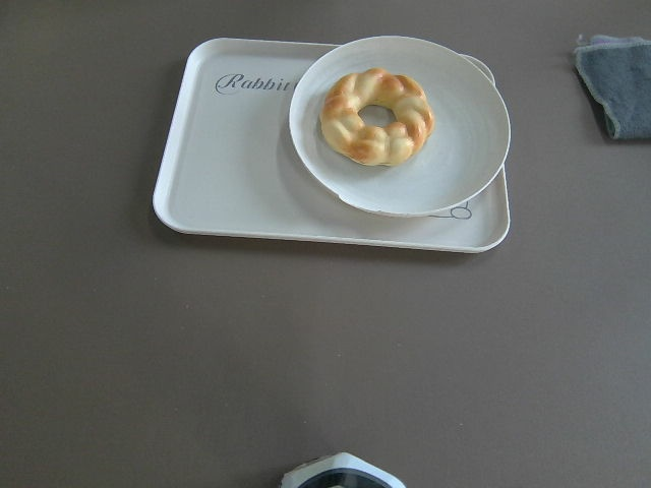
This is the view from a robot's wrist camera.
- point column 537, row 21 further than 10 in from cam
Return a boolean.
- true
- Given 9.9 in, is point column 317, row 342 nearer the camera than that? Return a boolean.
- false
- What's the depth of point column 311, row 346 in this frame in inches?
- 14.4 in
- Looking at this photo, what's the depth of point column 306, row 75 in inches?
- 17.5 in
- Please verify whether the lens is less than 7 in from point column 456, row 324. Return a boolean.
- false
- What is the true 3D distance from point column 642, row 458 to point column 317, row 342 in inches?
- 9.8 in
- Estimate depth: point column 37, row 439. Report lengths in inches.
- 13.1 in
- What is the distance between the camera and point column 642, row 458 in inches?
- 13.3 in
